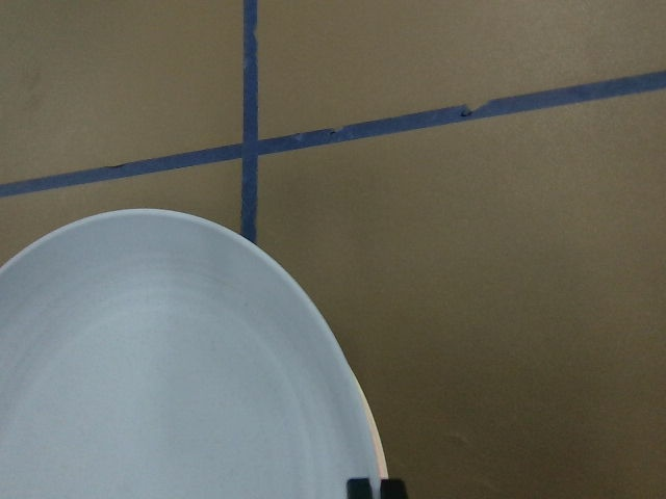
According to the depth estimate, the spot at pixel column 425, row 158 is 10.3 inches from the camera.
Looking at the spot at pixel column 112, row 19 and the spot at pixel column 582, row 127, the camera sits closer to the spot at pixel column 582, row 127.
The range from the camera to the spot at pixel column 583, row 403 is 8.4 inches.
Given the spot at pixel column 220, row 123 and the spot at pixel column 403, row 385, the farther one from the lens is the spot at pixel column 220, row 123.
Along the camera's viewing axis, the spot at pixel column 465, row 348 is 9.2 inches out.
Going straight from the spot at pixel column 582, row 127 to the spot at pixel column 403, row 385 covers 6.2 inches.
